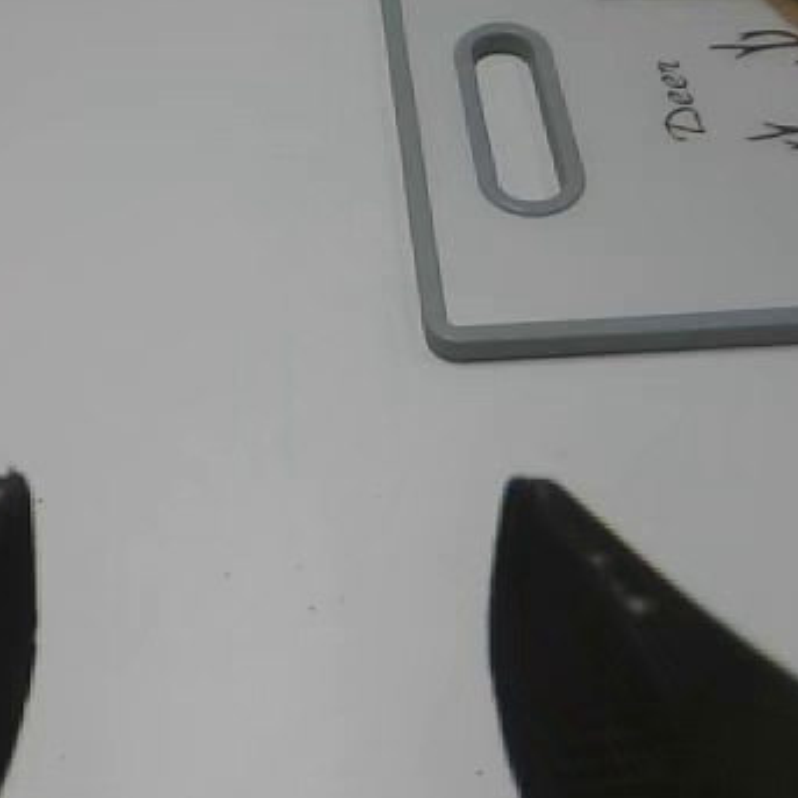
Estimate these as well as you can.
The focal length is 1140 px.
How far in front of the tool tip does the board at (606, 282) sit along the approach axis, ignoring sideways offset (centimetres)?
Approximately 27.7 cm.
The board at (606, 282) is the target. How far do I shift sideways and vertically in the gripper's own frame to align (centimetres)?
12.7 cm right, 7.8 cm down.
